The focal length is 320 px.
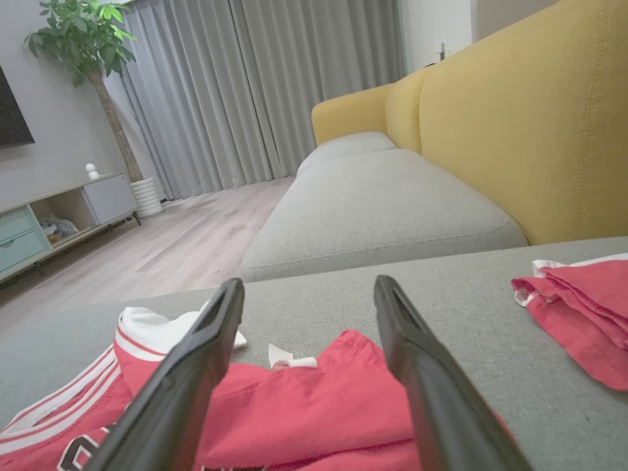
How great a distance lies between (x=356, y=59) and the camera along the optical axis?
3.435 meters

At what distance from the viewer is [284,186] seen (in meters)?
3.228

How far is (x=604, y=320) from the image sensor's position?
8.28 inches

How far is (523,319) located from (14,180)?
308.5 cm

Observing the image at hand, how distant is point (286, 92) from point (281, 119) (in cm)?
27.4

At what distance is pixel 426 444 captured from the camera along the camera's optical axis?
2.52 inches

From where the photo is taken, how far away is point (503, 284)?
328mm

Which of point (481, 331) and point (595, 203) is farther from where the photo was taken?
point (595, 203)

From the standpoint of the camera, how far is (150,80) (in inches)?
142.77

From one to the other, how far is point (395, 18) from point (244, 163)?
212.6cm

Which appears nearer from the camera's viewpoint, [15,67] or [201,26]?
[15,67]

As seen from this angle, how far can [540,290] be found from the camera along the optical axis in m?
0.264

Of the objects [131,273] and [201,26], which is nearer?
[131,273]

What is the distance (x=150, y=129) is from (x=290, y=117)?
1.655 meters

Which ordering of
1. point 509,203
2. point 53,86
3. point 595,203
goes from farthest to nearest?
point 53,86 → point 509,203 → point 595,203

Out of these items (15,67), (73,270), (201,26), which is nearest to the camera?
(73,270)

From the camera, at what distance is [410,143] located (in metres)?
1.669

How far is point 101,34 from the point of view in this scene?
2.787m

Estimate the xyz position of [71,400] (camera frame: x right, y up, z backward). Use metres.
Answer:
(-0.226, -0.154, -0.277)

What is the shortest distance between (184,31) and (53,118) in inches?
63.75

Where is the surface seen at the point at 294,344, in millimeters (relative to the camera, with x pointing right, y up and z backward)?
(-19, -102, -295)

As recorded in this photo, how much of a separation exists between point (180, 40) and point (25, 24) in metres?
1.358

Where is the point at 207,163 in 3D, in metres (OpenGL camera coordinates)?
(-1.270, 0.858, -3.889)
